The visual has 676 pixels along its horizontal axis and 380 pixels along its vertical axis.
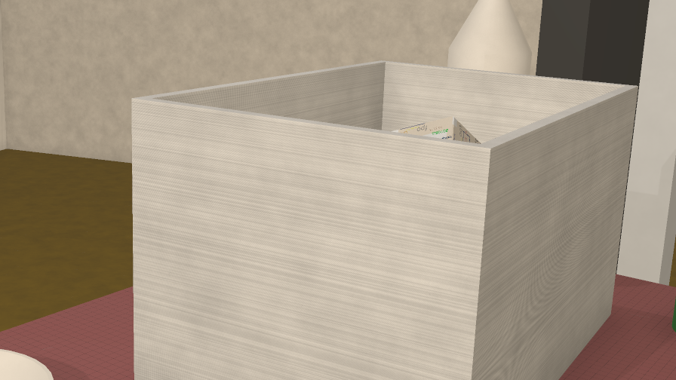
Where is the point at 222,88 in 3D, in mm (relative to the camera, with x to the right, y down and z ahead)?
(-88, -78, 712)

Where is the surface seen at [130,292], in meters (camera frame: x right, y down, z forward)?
(-0.199, 0.099, 0.893)

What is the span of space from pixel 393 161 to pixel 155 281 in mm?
212

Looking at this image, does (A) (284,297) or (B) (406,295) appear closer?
(B) (406,295)

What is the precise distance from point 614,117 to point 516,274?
0.241 meters

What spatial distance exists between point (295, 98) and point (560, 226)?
26.1cm

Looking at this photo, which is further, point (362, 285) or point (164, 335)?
point (164, 335)

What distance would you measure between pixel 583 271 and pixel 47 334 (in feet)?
1.480

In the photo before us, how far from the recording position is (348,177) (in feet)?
1.853

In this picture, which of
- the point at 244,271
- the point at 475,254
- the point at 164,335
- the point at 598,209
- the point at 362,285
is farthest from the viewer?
the point at 598,209

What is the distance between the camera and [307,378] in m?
0.609

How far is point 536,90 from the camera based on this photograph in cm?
87.7

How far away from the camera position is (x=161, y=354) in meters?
0.669

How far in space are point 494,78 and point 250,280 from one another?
38.6 centimetres

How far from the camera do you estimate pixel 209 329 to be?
642 millimetres

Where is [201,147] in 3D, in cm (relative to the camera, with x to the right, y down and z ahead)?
(-9.0, -2.8, 61.6)

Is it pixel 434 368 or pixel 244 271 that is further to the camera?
pixel 244 271

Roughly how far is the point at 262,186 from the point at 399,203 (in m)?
0.098

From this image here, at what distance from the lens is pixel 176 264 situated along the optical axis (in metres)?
0.646

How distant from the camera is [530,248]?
61.7 cm

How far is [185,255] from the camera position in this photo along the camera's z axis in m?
0.641

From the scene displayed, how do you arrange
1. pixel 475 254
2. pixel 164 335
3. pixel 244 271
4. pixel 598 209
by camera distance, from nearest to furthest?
pixel 475 254 → pixel 244 271 → pixel 164 335 → pixel 598 209

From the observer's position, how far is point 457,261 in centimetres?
53.9
